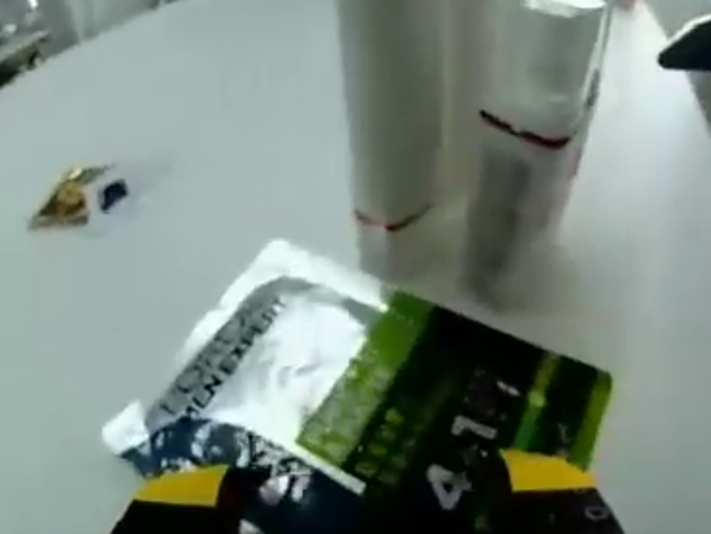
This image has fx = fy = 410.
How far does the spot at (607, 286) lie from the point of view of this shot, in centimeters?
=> 17.1 cm.
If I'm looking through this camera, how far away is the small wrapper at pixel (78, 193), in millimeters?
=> 244 mm.
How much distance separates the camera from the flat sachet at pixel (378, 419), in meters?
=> 0.133 m.
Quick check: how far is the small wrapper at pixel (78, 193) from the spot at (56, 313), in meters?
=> 0.112 m.
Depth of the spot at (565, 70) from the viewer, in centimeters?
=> 9.1 cm.
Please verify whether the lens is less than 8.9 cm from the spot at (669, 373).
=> No.
